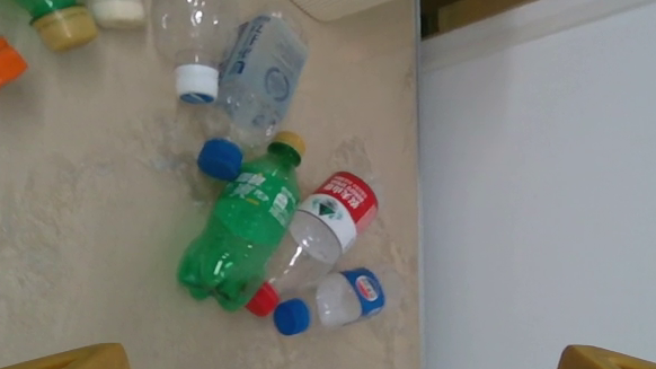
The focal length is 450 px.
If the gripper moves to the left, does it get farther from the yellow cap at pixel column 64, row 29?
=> No.
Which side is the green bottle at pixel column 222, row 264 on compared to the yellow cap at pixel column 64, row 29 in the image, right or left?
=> Right.
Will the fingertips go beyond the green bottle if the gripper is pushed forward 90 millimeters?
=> No.
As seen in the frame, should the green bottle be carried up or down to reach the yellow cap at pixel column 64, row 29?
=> Up.
